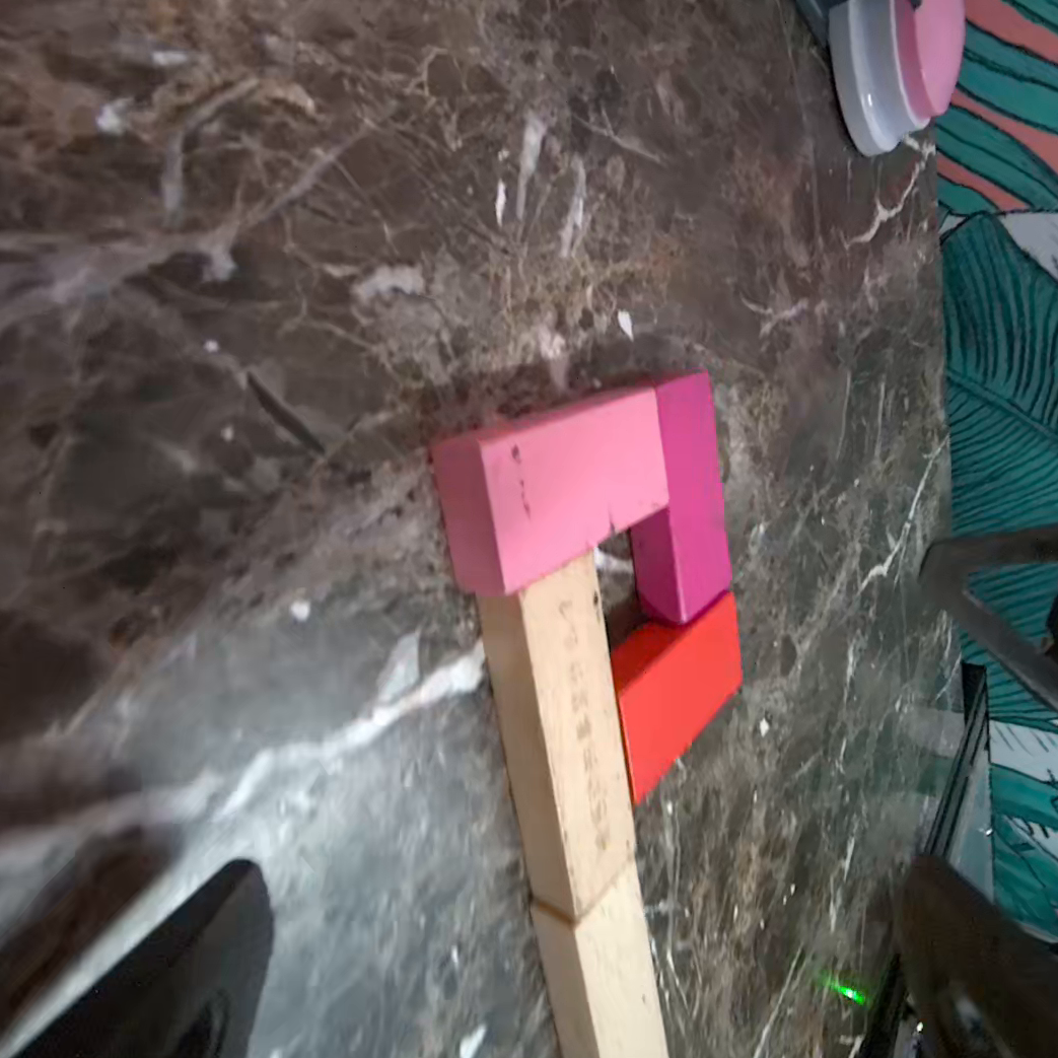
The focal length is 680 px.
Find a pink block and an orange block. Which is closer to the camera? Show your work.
Pink block: at (550, 479), depth ≈ 14.1 cm
Orange block: at (679, 664), depth ≈ 18.1 cm
Compare the depths: 14.1 < 18.1
Answer: pink block
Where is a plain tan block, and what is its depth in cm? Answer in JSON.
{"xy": [597, 961], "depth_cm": 16.0}
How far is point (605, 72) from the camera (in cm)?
17.4
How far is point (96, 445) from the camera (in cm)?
9.3
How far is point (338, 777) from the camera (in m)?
0.122
